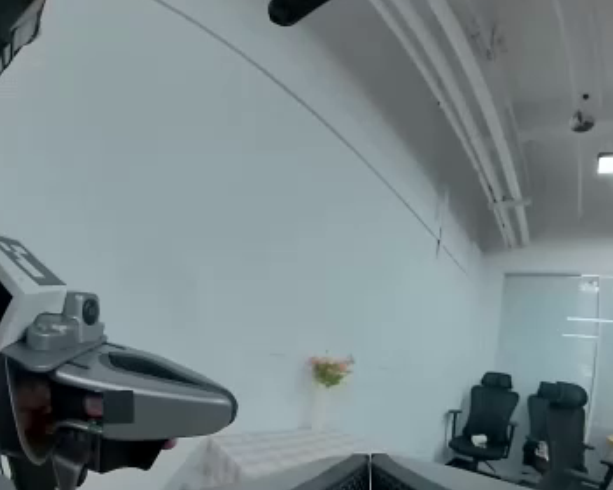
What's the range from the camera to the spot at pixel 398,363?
About 144.2cm.
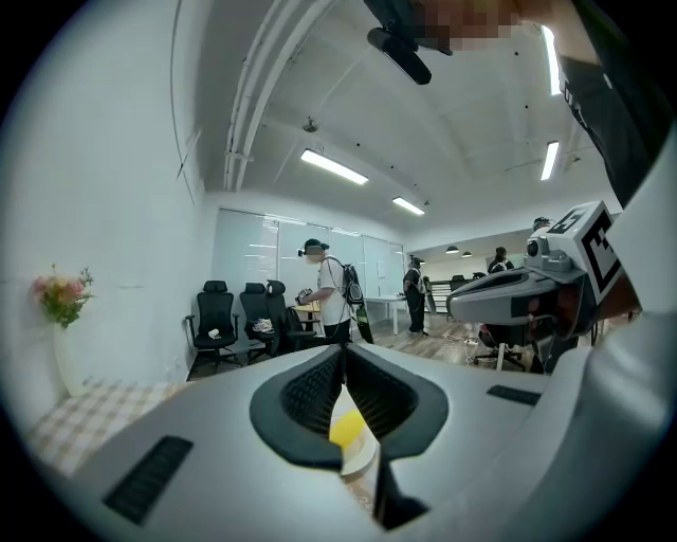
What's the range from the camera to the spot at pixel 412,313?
About 293.3cm.
